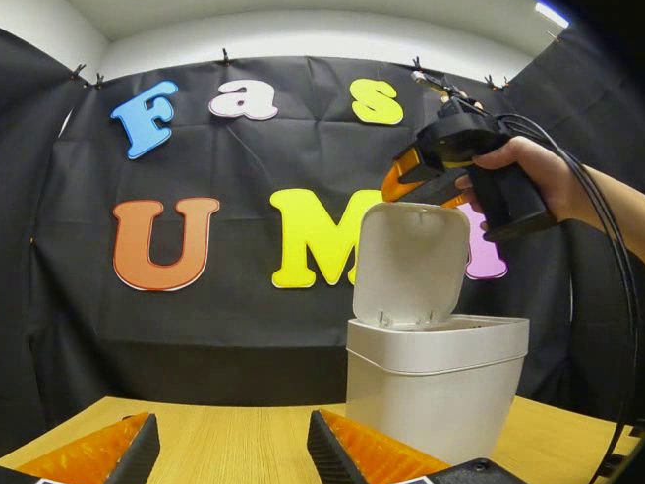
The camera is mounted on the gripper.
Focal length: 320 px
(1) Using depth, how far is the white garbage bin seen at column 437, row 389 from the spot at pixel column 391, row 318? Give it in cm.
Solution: 20.3 centimeters
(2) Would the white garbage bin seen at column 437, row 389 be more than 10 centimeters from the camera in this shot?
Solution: yep
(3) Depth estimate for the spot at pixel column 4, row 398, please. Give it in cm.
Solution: 35.6 centimeters
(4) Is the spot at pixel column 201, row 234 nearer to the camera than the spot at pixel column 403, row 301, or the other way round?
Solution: the spot at pixel column 403, row 301
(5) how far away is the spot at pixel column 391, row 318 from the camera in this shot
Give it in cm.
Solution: 45.3 centimeters
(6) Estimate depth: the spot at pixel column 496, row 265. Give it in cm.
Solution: 85.4 centimeters
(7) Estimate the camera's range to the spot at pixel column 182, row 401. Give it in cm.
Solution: 62.8 centimeters
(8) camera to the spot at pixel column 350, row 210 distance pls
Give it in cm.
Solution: 87.2 centimeters
